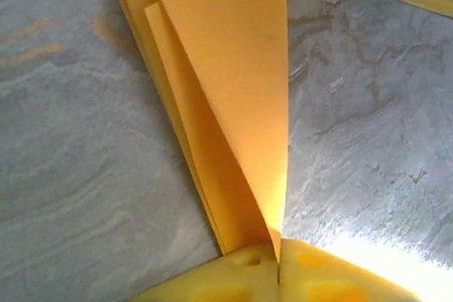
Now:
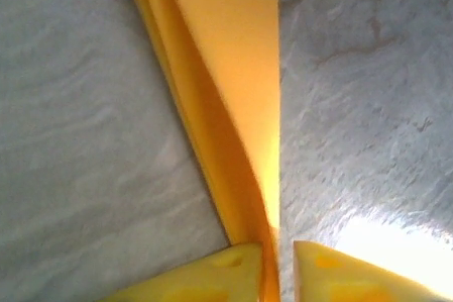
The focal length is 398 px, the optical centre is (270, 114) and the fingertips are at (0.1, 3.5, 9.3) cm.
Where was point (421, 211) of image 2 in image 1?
[417, 257]
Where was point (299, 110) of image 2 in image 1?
[302, 182]
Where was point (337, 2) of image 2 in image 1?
[339, 73]
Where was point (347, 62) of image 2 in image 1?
[348, 128]
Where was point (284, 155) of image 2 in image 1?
[287, 226]
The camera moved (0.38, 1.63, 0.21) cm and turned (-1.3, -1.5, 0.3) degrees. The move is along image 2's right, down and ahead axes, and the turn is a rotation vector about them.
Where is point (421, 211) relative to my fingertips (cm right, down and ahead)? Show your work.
Same point in image 1: (417, 257)
Lens distortion: small
With the camera's turn undone = (417, 257) rotated by (1.3, 1.5, -0.3) degrees = (428, 247)
Parallax in y = 247 − 211 = 36 px
Pixels from centre = 247 − 114 = 133 px
Depth = (focal length × move down − pixels from centre × move ahead) / parallax = (398 × 1.63 − 133 × 0.21) / 36 = (648.74 − 27.93) / 36 = 620.81 / 36 = 17.2 cm
Right of the camera = (x − centre x) × depth / focal length = (421 − 270) × 17.2 / 398 = 6.5 cm
Down from the camera = (y − centre y) × depth / focal length = (211 − 114) × 17.2 / 398 = 4.2 cm
From the fingertips = (right, down, depth) − fingertips = (6.5, 4.2, 17.2) − (0.1, 3.5, 9.3) = (6.4, 0.7, 7.9) cm
If I closed now, would that point be between the fingertips? no
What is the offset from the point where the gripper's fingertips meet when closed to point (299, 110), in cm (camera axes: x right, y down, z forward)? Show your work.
Same point in image 1: (302, 182)
Lens distortion: small
With the camera's turn undone = (302, 182) rotated by (1.3, 1.5, -0.3) degrees = (313, 173)
Parallax in y = 173 − 110 = 63 px
Pixels from centre = 173 − 114 = 59 px
Depth = (focal length × move down − pixels from centre × move ahead) / parallax = (398 × 1.63 − 59 × 0.21) / 63 = (648.74 − 12.39) / 63 = 636.35 / 63 = 10.1 cm
Right of the camera = (x − centre x) × depth / focal length = (299 − 270) × 10.1 / 398 = 0.7 cm
Down from the camera = (y − centre y) × depth / focal length = (110 − 114) × 10.1 / 398 = -0.1 cm
From the fingertips = (right, down, depth) − fingertips = (0.7, -0.1, 10.1) − (0.1, 3.5, 9.3) = (0.6, -3.6, 0.8) cm
If I closed now, would that point be between the fingertips? no
